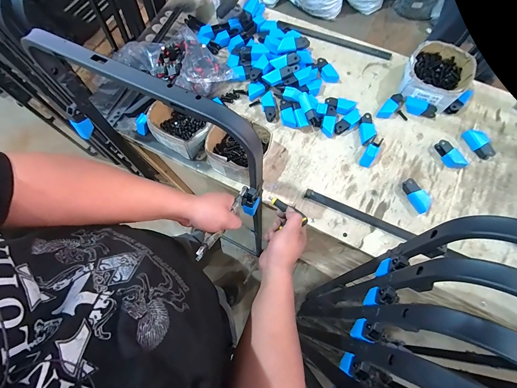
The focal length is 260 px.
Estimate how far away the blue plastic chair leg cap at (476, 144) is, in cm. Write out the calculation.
Edge pixels: (468, 129), (490, 157)
Physical size ~ 9.4 cm
Apparent size = sqrt((490 - 468)**2 + (157 - 129)**2) = 36 px
Distance = focal length * physical size / apparent size = 260 * 9.4 / 36 = 67.9 cm
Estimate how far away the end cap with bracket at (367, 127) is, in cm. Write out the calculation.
Edge pixels: (364, 114), (369, 143)
Physical size ~ 8.1 cm
Apparent size = sqrt((369 - 364)**2 + (143 - 114)**2) = 29 px
Distance = focal length * physical size / apparent size = 260 * 8.1 / 29 = 72.6 cm
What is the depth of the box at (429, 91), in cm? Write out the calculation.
Edge pixels: (409, 57), (470, 87)
Physical size ~ 19.2 cm
Apparent size = sqrt((470 - 409)**2 + (87 - 57)**2) = 68 px
Distance = focal length * physical size / apparent size = 260 * 19.2 / 68 = 73.4 cm
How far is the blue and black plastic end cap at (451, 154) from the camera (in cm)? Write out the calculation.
Edge pixels: (440, 140), (463, 168)
Physical size ~ 9.5 cm
Apparent size = sqrt((463 - 440)**2 + (168 - 140)**2) = 36 px
Distance = focal length * physical size / apparent size = 260 * 9.5 / 36 = 68.6 cm
